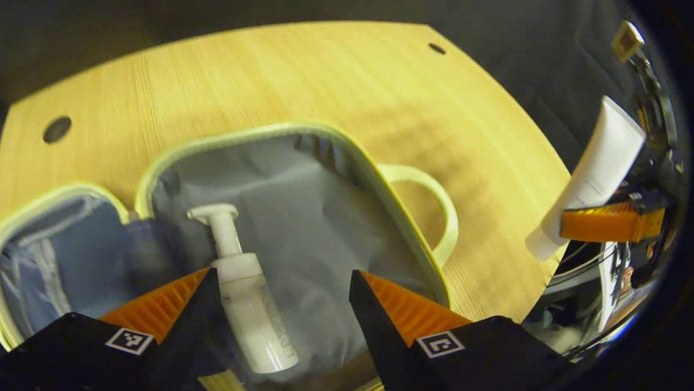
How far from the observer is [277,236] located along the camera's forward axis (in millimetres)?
220

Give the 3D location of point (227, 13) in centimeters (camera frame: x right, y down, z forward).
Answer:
(-17.2, -33.0, 29.6)

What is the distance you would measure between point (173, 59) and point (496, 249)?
51.8 cm

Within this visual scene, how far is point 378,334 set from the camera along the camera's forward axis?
0.105 meters

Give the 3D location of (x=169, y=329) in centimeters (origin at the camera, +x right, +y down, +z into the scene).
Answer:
(-6.3, 6.2, 7.4)

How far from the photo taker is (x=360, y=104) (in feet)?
1.027

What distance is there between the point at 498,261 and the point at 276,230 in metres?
0.265

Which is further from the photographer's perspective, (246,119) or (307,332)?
(246,119)

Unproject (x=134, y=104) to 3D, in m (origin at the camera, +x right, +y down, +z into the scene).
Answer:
(-0.258, -0.127, 0.231)

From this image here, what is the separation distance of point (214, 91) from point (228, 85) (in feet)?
0.069

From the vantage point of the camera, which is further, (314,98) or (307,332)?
(314,98)

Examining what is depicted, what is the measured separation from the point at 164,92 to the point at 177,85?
1.9cm

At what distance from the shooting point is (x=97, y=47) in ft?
0.640

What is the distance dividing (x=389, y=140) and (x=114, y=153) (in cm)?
31.8

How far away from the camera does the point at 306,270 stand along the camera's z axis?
0.219 metres

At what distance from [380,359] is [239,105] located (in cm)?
29.8

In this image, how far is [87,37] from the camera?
0.535ft

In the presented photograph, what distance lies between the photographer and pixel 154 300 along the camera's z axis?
0.089m

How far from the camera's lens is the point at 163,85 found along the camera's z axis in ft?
0.826

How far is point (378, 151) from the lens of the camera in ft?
0.958
